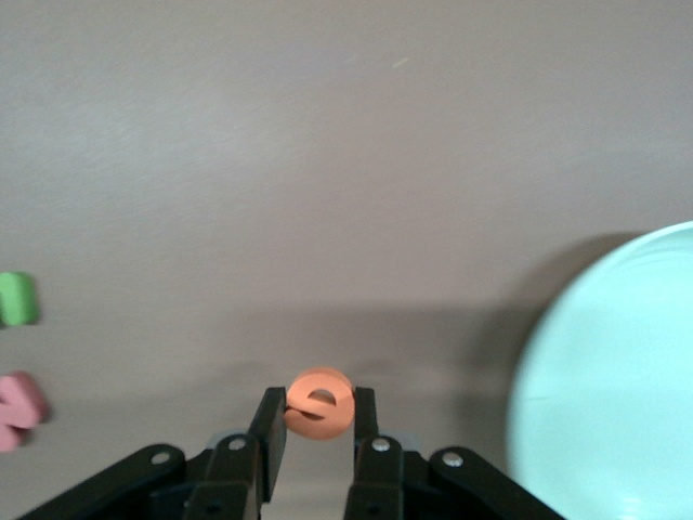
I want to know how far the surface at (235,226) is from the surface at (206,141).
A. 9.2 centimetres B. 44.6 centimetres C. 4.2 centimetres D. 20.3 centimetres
C.
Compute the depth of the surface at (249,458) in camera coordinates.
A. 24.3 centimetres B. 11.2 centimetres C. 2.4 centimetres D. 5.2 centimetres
B.
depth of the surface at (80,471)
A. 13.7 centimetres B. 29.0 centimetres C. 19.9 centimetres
C.
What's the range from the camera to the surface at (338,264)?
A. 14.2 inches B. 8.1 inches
B.
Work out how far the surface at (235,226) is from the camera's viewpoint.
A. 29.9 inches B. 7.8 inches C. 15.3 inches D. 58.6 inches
B.
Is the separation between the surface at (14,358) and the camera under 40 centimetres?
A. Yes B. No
A.
